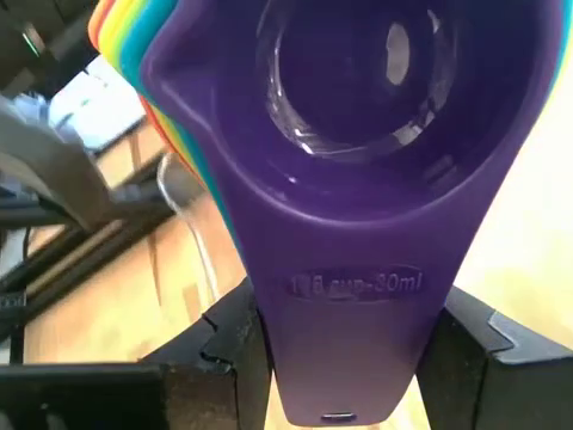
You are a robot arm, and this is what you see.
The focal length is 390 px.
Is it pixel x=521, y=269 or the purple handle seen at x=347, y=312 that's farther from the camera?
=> Pixel x=521, y=269.
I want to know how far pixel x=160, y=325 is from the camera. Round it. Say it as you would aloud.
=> Fourteen inches.
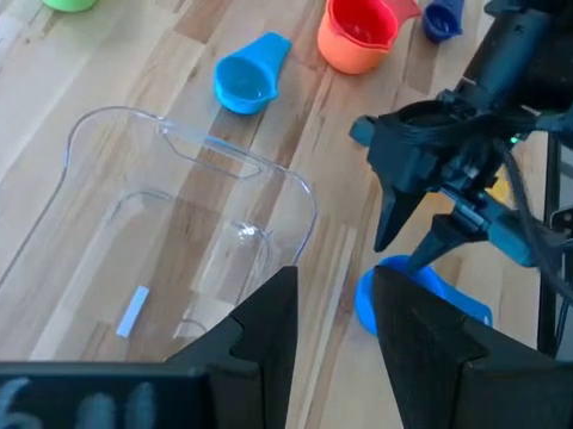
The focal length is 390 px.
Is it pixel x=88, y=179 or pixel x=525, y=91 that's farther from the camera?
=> Pixel x=88, y=179.
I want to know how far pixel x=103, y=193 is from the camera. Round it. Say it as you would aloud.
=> Fourteen inches.
